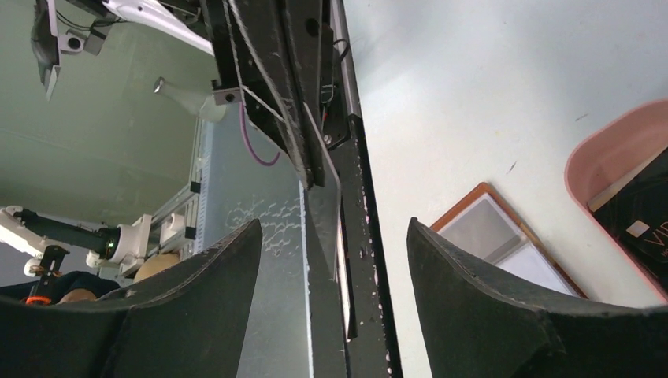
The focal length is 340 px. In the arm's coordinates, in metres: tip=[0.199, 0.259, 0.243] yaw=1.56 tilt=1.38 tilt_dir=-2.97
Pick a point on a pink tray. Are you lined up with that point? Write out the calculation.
Pink tray: at (629, 141)
Where the gripper would land if it went straight down: (509, 284)
Error right in the image ≈ 0.114 m
Error up in the image ≈ 0.097 m
Image right, in the arm's axes = (cos(yaw), sin(yaw)) = (cos(1.56), sin(1.56)) = (0.011, 1.000)
Image up, in the arm's axes = (-sin(yaw), cos(yaw)) = (-1.000, 0.011)
Move = error right × image right + error up × image up = 0.114 × (0.011, 1.000) + 0.097 × (-1.000, 0.011) = (-0.096, 0.115) m
Target = tip + move = (0.199, 0.259) + (-0.096, 0.115) = (0.103, 0.374) m
Distance to move = √((-0.096)² + 0.115²) = 0.150 m
Lined up (within 0.02 m)? 0.150 ≥ 0.02, so no
